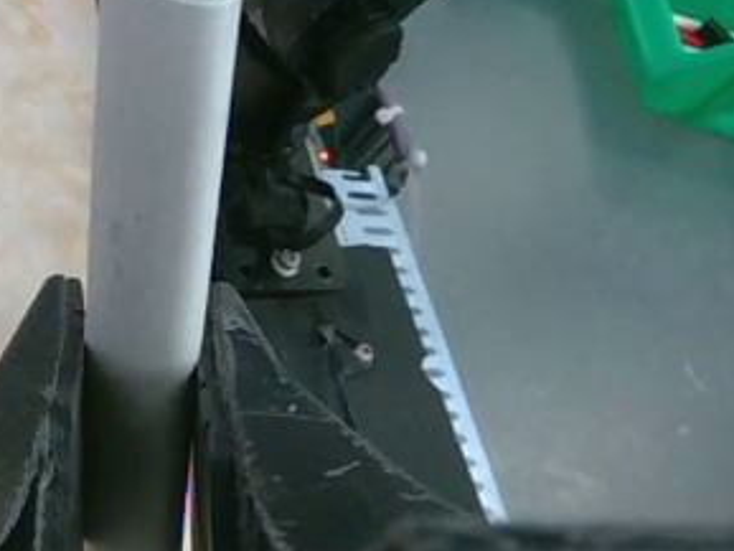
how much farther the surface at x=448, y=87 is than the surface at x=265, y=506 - 570 mm
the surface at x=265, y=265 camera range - 496 mm
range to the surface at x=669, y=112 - 750 mm
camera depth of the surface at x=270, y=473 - 85 mm
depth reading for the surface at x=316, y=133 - 579 mm
